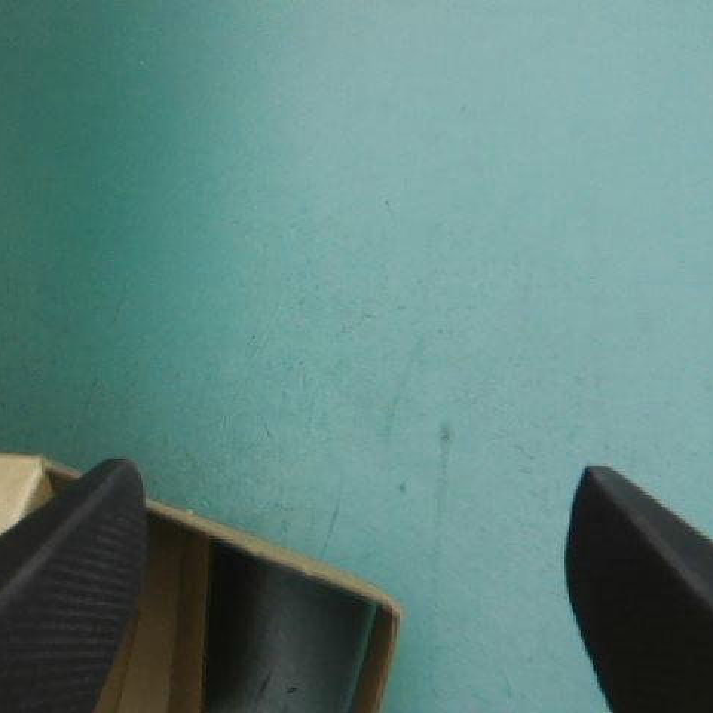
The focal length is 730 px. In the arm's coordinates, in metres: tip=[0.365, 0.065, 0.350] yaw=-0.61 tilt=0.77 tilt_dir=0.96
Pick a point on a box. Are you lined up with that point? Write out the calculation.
Box: at (244, 624)
Where the gripper would land if lowered straight down: (350, 597)
Gap right in the picture ~ -0.052 m
Gap up in the picture ~ -0.013 m
Picture right, in the arm's axes = (cos(yaw), sin(yaw)) = (cos(-0.61), sin(-0.61)) = (0.820, -0.573)
Picture up, in the arm's axes = (-sin(yaw), cos(yaw)) = (0.573, 0.820)
Move = gap right * picture right + gap up * picture up = -0.052 * (0.820, -0.573) + (-0.013) * (0.573, 0.820) = (-0.050, 0.019) m
Target = tip + move = (0.365, 0.065) + (-0.050, 0.019) = (0.315, 0.084) m
Length of the move = sqrt((-0.050)**2 + 0.019**2) = 0.053 m
Lined up (within 0.02 m)? 0.053 >= 0.02, so no
